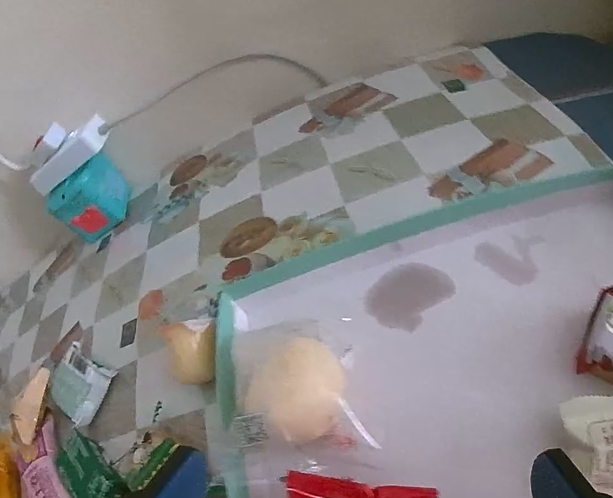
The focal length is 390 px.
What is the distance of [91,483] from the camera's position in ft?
0.690

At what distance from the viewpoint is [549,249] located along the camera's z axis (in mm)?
215

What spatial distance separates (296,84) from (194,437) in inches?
15.65

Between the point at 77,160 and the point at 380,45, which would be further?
the point at 380,45

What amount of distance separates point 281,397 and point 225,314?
8.8cm

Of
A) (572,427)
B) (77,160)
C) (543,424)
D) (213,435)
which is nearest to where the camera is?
(572,427)

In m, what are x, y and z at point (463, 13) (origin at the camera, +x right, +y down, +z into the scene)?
(0.177, -0.312, 0.403)

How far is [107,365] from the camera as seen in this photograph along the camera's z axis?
0.306 meters

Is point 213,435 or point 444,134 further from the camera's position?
point 444,134

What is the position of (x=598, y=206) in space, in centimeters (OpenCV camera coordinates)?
(20.1, -4.2, 22.0)

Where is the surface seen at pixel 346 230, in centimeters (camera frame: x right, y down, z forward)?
(2.9, -1.4, 28.9)

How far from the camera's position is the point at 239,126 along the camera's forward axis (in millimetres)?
461

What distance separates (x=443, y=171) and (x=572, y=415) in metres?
0.209

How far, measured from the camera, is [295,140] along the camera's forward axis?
0.397 m

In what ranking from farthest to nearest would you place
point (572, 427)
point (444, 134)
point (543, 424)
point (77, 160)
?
point (77, 160), point (444, 134), point (543, 424), point (572, 427)

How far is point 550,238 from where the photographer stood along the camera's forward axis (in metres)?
0.220

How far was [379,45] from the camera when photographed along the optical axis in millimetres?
431

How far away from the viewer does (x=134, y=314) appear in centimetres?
33.0

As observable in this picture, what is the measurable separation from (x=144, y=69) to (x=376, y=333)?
0.392 meters

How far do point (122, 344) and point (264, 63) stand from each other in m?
0.337

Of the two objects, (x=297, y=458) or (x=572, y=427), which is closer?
(x=572, y=427)

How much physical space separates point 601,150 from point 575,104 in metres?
0.076

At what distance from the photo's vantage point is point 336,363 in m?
0.189
